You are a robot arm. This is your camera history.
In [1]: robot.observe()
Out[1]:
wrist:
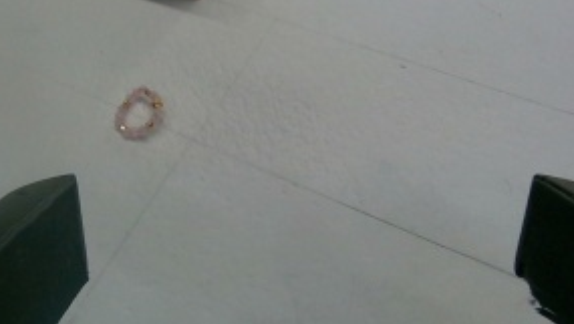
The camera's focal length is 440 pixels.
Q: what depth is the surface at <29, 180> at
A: Approximately 7.8 inches
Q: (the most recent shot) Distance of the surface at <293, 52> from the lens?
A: Approximately 9.4 inches
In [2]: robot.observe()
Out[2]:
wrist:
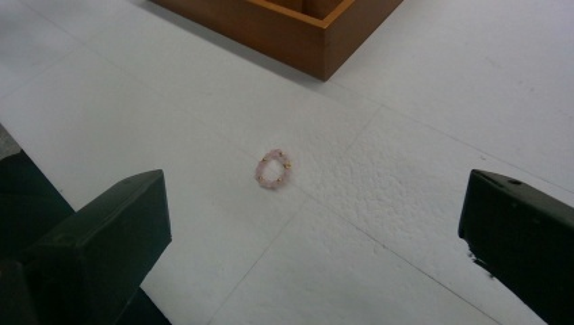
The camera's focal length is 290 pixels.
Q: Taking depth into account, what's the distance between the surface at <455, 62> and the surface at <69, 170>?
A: Approximately 12.6 inches
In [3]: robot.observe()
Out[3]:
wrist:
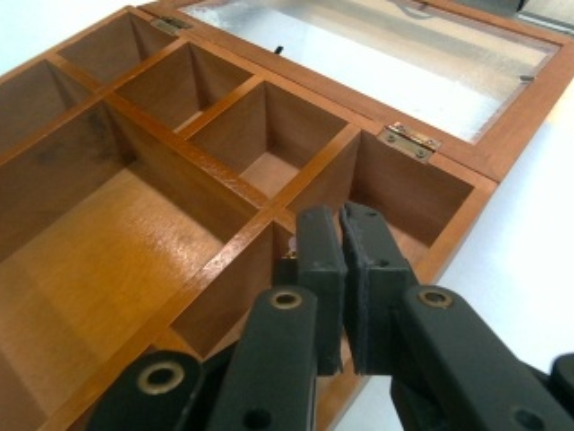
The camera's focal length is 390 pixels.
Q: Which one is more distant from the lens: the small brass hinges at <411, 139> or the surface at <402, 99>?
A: The surface at <402, 99>
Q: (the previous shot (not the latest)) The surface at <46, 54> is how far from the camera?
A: Approximately 12.3 inches
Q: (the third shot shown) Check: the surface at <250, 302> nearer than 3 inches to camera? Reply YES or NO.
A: NO
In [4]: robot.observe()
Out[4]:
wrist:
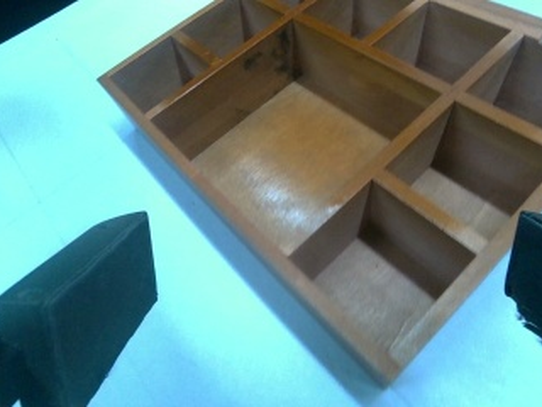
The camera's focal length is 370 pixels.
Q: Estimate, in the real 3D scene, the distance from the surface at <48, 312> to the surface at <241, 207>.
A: Approximately 7.0 inches
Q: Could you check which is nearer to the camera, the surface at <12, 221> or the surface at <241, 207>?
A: The surface at <241, 207>
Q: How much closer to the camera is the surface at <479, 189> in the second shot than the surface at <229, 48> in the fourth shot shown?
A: 8.8 inches
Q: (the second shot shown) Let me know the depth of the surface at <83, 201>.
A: Approximately 8.4 inches
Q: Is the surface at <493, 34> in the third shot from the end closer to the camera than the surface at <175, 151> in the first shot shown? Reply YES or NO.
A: NO
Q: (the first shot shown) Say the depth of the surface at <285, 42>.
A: Approximately 9.5 inches
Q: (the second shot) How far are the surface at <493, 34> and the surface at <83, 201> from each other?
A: Approximately 13.9 inches
